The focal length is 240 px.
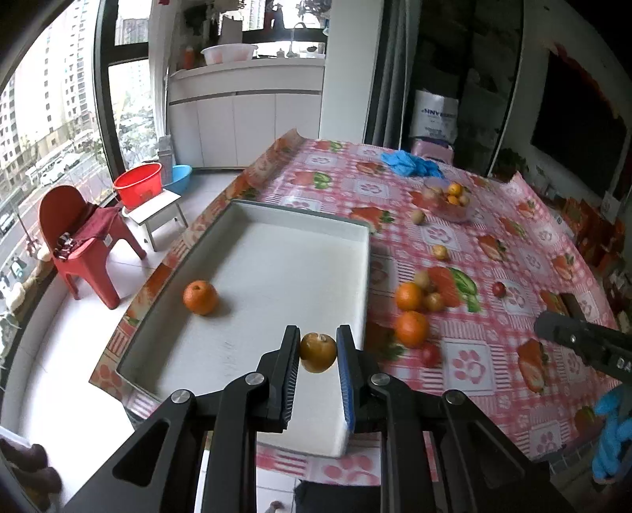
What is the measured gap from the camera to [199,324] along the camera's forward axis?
237 millimetres

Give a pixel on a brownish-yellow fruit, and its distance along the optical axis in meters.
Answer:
(318, 352), 0.112 meters

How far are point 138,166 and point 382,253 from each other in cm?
165.6

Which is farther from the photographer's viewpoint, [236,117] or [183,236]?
[236,117]

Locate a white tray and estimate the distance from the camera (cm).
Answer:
(252, 220), 36.9 cm

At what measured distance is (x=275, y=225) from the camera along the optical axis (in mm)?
367

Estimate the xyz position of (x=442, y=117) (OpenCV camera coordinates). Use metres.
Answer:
(0.737, -0.910, 1.101)

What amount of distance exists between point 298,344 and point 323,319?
15.0cm

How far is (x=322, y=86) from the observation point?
3.766 ft

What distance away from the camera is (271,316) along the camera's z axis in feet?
0.842

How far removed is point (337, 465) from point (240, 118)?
1759 millimetres

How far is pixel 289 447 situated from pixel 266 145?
5.530 ft

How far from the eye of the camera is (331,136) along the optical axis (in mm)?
1302

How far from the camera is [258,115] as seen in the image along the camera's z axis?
1325 mm

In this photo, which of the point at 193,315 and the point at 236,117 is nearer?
the point at 193,315

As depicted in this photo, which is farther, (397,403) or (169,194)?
(169,194)

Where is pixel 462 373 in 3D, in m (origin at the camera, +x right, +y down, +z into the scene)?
(0.162, 0.117, 0.222)

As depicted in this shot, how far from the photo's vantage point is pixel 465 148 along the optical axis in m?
1.511

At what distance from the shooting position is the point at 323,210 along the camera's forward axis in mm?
416
